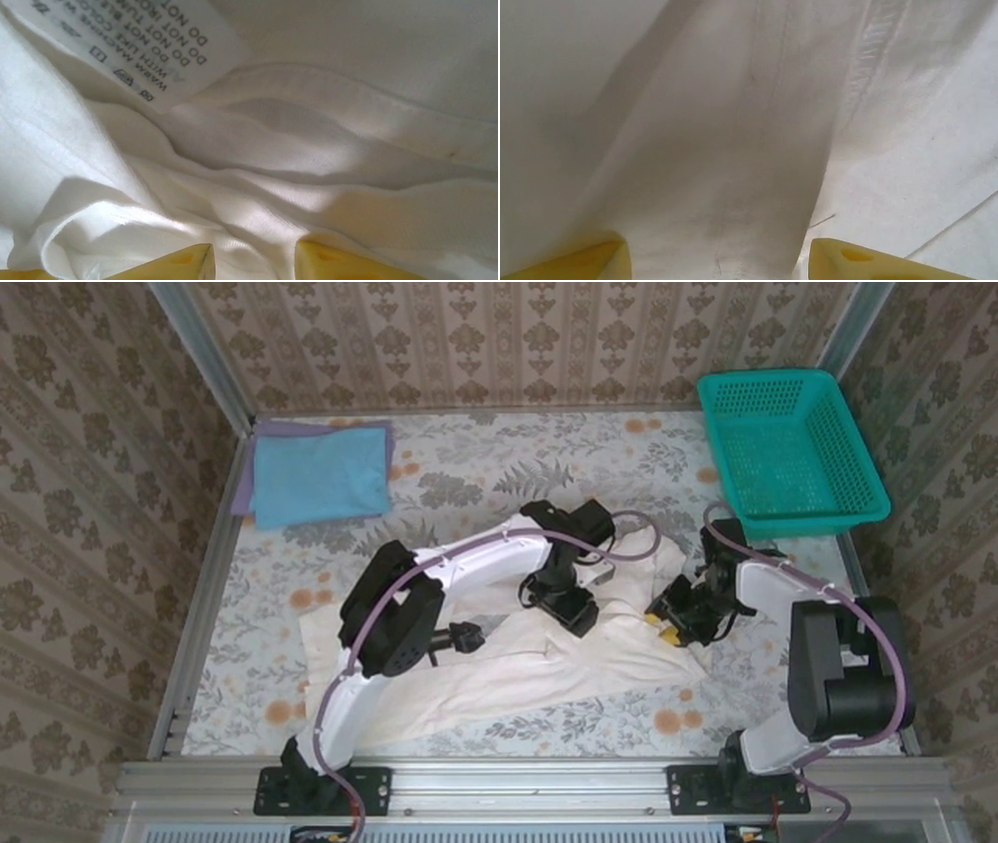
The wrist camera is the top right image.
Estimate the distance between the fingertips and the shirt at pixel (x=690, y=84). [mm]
45 millimeters
